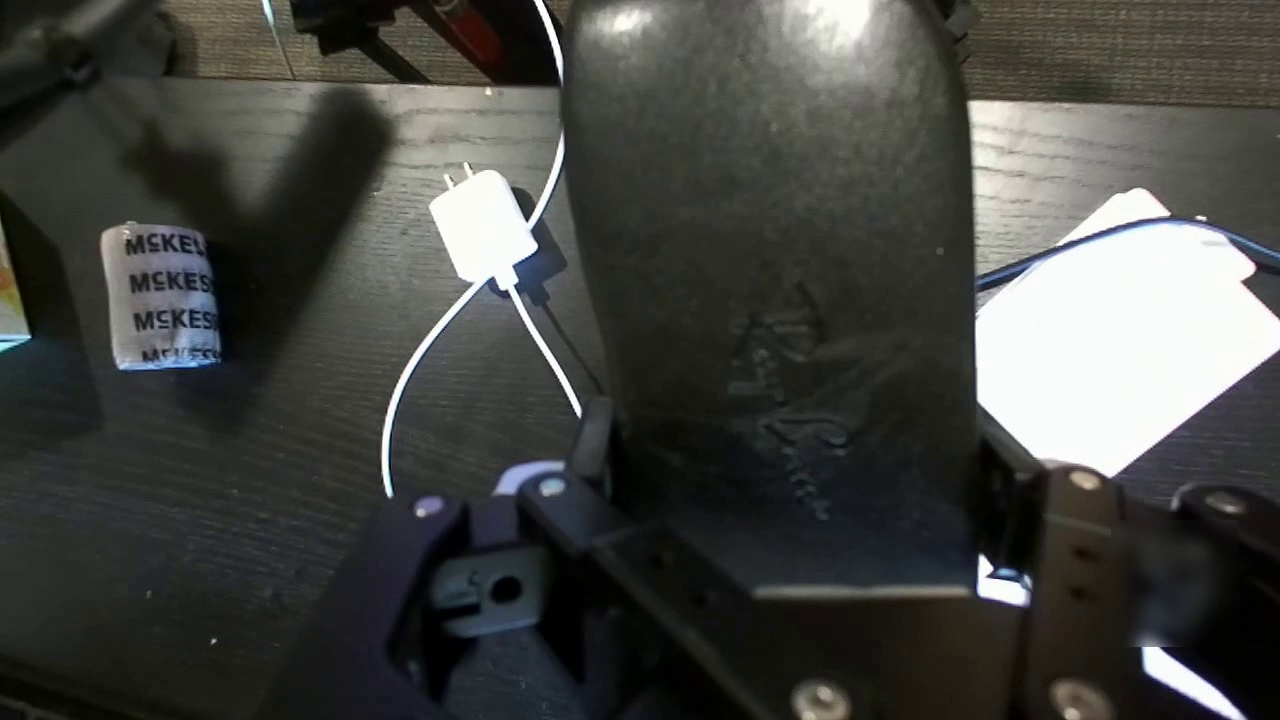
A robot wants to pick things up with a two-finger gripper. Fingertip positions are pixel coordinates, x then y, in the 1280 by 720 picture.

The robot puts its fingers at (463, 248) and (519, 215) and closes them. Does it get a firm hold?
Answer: No

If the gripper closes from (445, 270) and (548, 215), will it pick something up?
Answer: Yes

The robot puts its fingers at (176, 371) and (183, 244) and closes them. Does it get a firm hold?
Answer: No

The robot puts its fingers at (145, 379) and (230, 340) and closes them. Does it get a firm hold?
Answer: Yes

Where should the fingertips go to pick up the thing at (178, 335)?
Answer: [[128, 372], [243, 327]]

